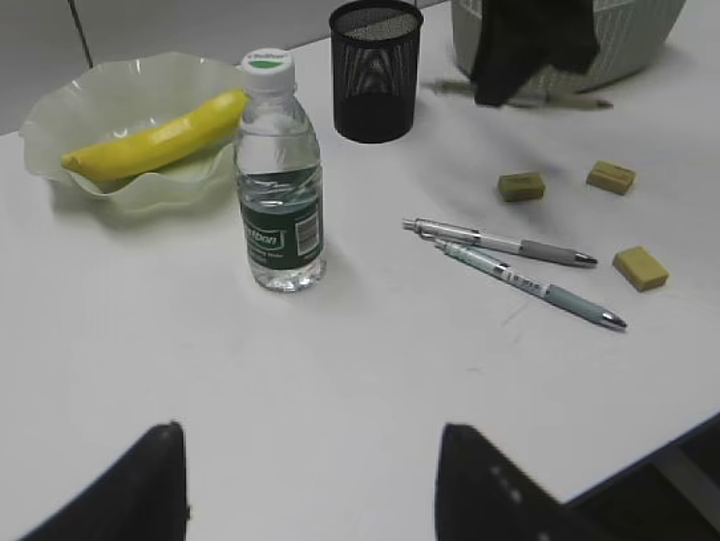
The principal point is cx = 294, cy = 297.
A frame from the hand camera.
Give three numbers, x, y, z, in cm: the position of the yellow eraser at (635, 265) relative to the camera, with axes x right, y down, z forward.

24.7, -2.0, 47.8

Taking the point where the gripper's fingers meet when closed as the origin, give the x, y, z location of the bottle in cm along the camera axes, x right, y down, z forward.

-1.3, -11.5, 29.7

